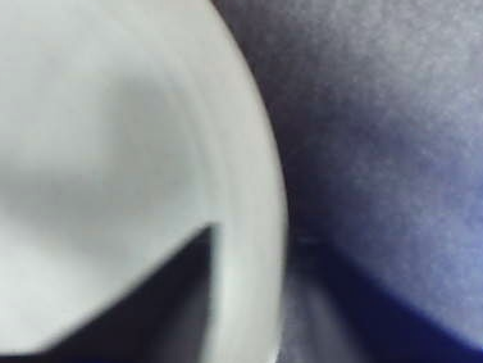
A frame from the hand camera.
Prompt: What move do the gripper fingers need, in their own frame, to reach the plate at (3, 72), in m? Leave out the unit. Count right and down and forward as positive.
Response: -0.066, -0.031, +0.032

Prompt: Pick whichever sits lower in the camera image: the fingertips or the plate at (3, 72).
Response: the fingertips

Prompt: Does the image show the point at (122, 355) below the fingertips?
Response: yes

